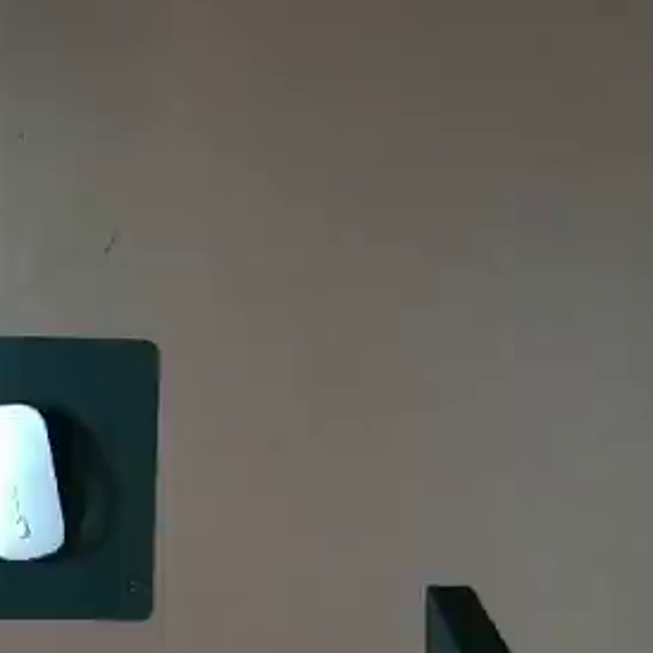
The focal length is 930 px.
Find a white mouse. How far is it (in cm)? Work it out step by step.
Pixel: (15, 487)
Endpoints: (2, 405), (27, 558)
Size in the image = √((27 - 2)² + (558 - 405)²) = 155 px
Actual size ≈ 10.9 cm
Distance = focal length × actual size / size in the image = 930 × 10.9 / 155 = 65.4 cm
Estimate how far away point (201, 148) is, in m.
0.66
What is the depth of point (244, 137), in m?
0.66
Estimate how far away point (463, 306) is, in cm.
67.2
